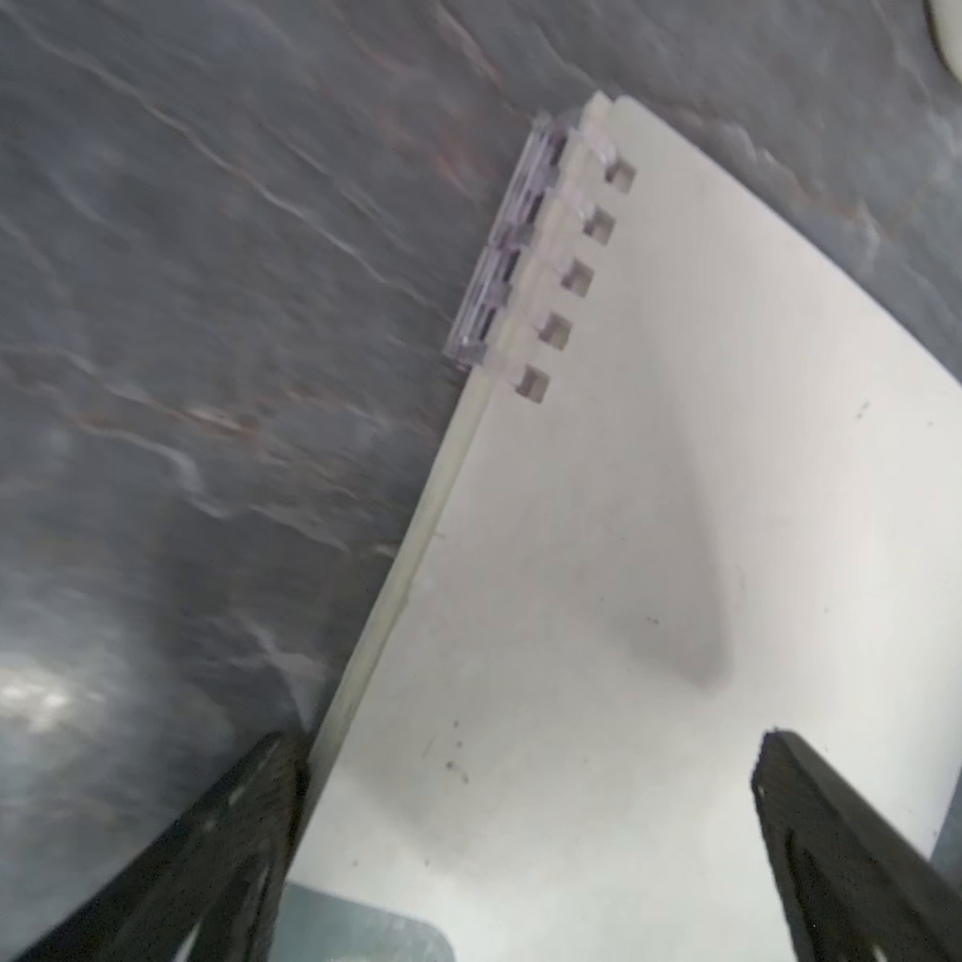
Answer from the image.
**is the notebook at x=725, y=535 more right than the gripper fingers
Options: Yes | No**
Yes

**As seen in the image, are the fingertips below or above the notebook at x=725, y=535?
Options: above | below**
below

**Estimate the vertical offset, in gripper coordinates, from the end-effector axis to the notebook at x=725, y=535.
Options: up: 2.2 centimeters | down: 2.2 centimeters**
up: 2.2 centimeters

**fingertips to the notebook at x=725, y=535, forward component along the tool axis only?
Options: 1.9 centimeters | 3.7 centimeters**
3.7 centimeters

